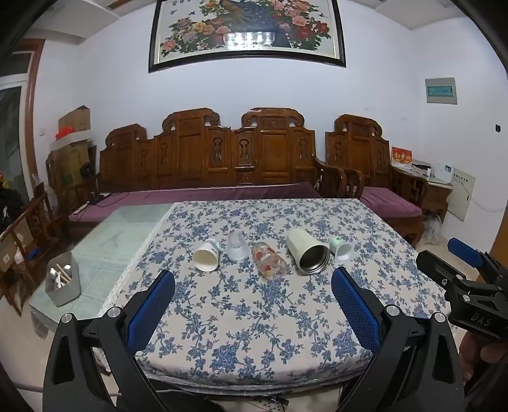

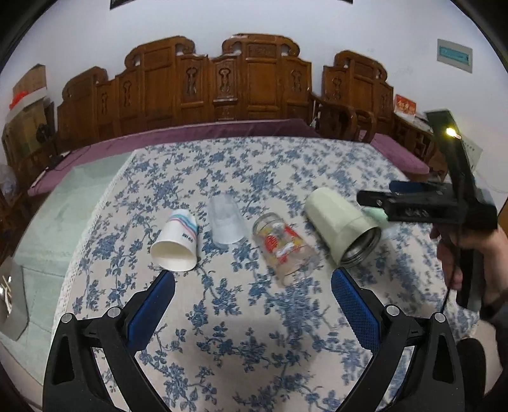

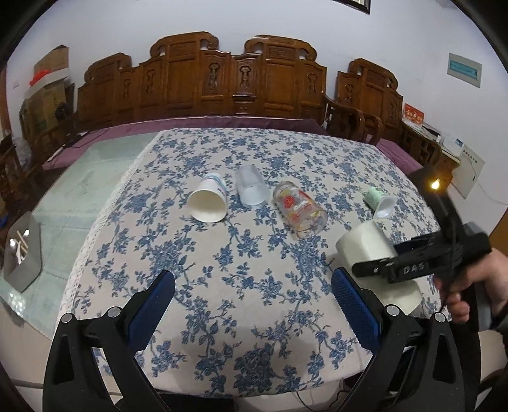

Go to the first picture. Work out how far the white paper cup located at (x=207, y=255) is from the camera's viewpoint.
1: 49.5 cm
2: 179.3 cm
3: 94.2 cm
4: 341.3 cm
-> 1
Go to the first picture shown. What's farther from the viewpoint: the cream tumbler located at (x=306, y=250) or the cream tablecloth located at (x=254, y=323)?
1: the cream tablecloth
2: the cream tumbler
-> 2
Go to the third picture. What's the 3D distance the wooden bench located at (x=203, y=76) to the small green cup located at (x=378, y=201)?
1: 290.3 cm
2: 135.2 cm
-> 2
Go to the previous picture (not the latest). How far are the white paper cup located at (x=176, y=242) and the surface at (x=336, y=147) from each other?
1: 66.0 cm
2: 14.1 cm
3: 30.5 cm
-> 1
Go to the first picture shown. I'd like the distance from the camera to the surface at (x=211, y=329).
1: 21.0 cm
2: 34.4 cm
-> 2
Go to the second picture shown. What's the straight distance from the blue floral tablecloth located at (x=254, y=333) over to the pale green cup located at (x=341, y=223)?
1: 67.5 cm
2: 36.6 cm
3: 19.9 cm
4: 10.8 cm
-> 3
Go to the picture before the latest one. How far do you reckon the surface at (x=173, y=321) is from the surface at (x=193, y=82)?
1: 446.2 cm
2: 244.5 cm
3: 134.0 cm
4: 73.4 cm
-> 3
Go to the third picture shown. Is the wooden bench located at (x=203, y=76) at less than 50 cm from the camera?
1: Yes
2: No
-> 2
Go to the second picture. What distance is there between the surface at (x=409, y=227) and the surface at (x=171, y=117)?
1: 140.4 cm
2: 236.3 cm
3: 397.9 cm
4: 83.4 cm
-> 1
